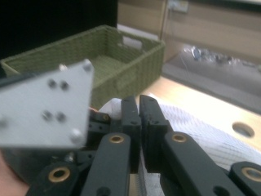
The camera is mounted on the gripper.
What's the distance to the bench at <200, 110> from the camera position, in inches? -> approx. 18.9 in
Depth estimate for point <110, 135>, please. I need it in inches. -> approx. 2.9 in
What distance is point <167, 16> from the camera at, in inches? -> approx. 62.7 in
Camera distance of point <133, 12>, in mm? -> approx. 1759 mm
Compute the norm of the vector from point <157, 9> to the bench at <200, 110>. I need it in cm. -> approx. 139.8 cm
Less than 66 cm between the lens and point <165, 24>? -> no
